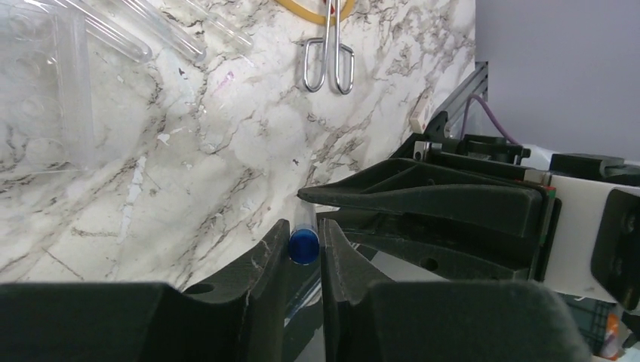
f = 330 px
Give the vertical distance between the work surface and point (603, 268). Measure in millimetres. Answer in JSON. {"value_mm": 239}
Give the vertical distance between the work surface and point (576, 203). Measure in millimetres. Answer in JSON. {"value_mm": 224}
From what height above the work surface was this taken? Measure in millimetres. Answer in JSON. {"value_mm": 227}
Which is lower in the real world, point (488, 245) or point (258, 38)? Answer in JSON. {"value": "point (258, 38)"}
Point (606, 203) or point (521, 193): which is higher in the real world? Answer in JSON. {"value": "point (606, 203)"}
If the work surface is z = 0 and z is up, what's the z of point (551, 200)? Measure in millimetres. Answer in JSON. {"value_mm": 215}
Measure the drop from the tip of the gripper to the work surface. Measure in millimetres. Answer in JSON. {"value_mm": 132}
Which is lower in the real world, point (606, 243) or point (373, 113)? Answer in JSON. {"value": "point (373, 113)"}
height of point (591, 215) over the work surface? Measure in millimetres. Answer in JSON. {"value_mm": 230}
